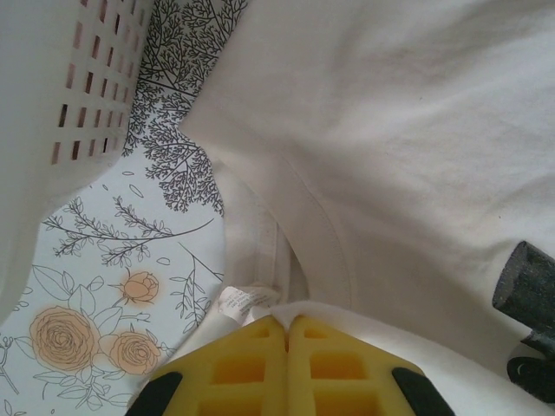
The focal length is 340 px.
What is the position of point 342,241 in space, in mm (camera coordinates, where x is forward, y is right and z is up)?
(167, 31, -16)

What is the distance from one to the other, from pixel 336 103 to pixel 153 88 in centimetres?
8.8

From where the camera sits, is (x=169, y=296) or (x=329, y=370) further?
(x=169, y=296)

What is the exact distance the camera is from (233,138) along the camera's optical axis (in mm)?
154

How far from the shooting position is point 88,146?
0.371 feet

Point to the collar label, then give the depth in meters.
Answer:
(244, 300), 0.164 meters

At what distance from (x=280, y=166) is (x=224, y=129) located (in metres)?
0.031

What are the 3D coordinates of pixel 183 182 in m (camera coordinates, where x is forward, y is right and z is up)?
(0.170, -0.049, 0.013)

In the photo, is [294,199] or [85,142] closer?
[85,142]

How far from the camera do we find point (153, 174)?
17.0cm

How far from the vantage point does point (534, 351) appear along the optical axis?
0.167 m

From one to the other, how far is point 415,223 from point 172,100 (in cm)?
13.3

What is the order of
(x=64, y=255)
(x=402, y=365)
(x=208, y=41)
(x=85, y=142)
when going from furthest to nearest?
(x=64, y=255), (x=208, y=41), (x=85, y=142), (x=402, y=365)

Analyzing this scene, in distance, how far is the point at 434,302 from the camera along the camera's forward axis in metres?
0.170

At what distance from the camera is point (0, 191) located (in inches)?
2.61

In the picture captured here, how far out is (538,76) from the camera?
0.153 m

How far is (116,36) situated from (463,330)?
0.199 m

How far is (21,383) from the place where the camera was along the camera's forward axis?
194 millimetres
